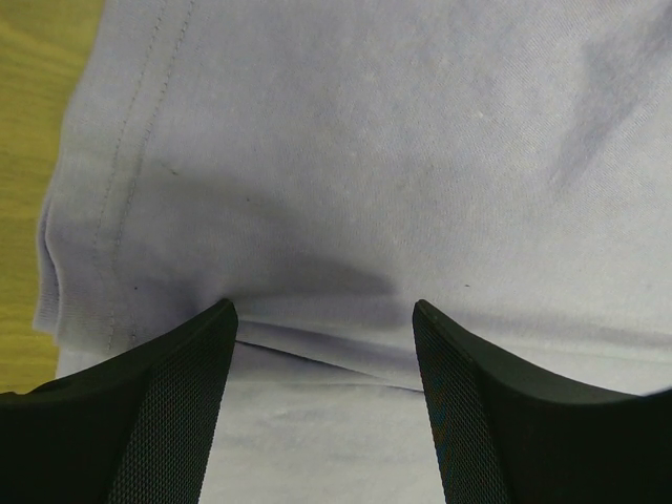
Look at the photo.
- the spot at [291, 156] depth (from camera): 133 mm
- closer one (the spot at [446, 165], the spot at [79, 159]): The spot at [79, 159]
- sensor-to-spot at [433, 396] distance: 121 mm
- camera-to-spot at [289, 155] distance: 133 mm
